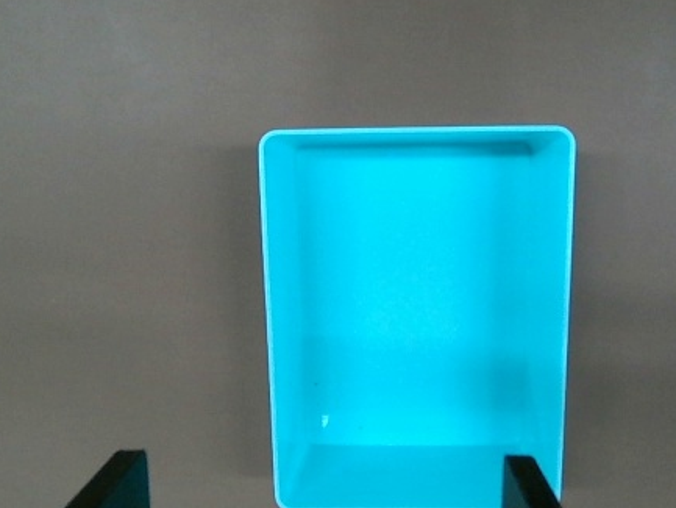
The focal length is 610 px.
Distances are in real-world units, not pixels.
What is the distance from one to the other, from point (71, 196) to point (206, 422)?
0.259m

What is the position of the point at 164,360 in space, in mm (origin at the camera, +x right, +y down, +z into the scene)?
(-172, 106, 612)

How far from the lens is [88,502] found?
0.127m

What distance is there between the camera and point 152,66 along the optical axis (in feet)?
1.851

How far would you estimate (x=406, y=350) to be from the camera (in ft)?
1.910

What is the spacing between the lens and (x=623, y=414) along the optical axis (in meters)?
0.573

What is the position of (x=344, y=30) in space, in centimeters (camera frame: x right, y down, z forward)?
(0.6, -20.1, 54.1)

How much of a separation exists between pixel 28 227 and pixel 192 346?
197 millimetres

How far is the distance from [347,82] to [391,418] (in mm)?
324

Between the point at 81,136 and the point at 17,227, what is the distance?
0.112 meters

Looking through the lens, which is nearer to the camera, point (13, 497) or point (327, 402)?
point (327, 402)

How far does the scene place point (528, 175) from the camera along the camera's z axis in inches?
21.38

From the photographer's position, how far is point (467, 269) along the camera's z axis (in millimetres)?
563

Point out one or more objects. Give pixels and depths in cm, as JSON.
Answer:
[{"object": "empty bin", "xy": [417, 318], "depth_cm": 57.6}]

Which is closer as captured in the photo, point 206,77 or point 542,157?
point 542,157

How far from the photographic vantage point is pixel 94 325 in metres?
0.613

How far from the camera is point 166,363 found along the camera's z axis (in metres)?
0.612

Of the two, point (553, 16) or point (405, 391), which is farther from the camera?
point (405, 391)
